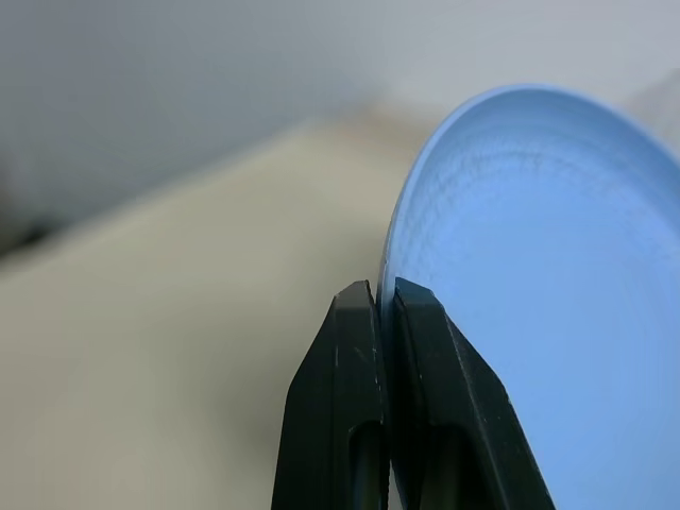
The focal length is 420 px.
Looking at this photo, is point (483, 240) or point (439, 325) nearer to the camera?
point (439, 325)

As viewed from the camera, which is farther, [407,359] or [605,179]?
[605,179]

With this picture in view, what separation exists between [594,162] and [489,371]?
14.6 centimetres

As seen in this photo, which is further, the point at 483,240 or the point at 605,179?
the point at 605,179

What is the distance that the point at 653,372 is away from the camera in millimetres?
158

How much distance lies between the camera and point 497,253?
14.1cm

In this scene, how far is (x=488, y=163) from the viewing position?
0.478ft

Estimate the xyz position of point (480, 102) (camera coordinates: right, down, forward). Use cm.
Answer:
(4.6, -5.1, 13.8)

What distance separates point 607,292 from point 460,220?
7.7cm

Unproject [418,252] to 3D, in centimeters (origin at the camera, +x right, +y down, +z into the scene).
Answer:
(2.3, -0.1, 12.2)

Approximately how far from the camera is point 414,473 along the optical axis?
0.218 feet

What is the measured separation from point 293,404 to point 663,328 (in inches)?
7.00

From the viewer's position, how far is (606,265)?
0.170m

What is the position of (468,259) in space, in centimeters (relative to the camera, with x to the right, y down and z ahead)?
(4.1, 0.1, 13.4)

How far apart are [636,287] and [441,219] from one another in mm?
105

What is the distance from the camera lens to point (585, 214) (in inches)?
6.76

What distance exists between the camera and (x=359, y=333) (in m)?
0.074

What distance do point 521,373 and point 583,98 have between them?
0.111 m

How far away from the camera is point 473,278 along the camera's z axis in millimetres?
133

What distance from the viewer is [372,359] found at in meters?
0.068

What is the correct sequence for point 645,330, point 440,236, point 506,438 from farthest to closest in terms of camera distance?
point 645,330 → point 440,236 → point 506,438

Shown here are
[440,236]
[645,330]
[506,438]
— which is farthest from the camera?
[645,330]

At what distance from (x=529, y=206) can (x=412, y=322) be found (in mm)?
103
